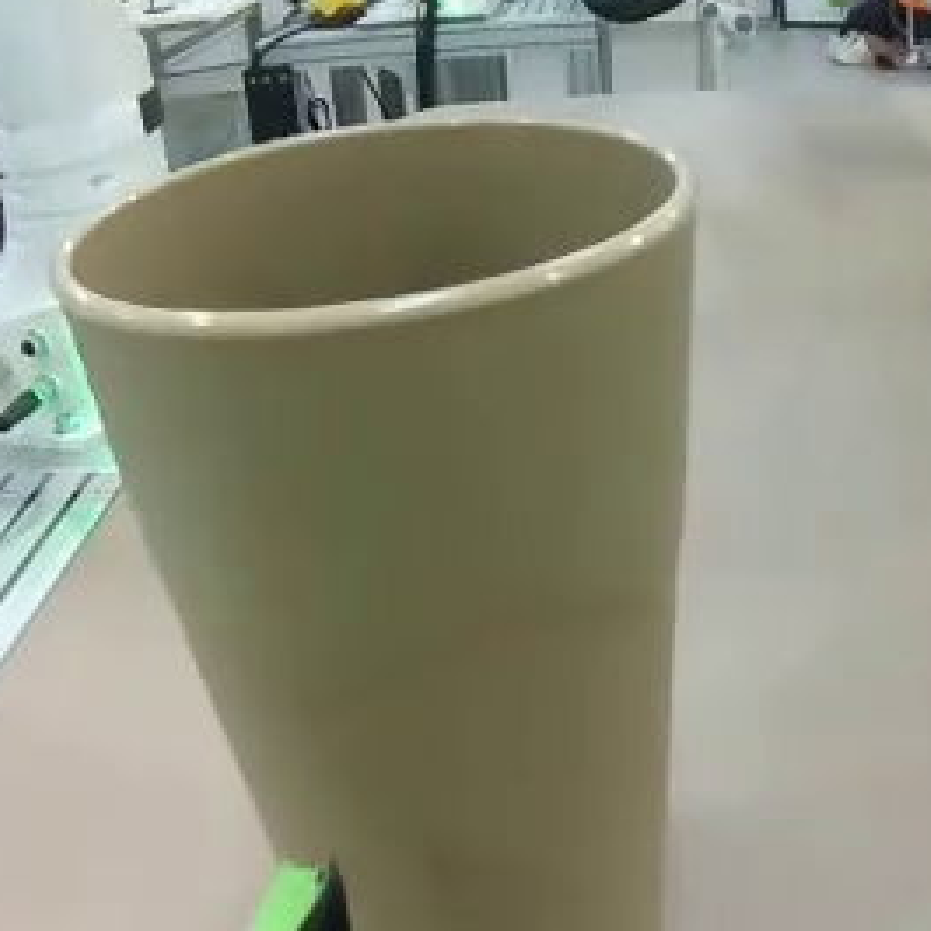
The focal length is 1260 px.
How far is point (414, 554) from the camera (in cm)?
14.9
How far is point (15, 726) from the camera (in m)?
0.332
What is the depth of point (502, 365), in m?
0.137
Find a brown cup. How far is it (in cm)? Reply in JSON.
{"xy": [393, 351], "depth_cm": 13.3}
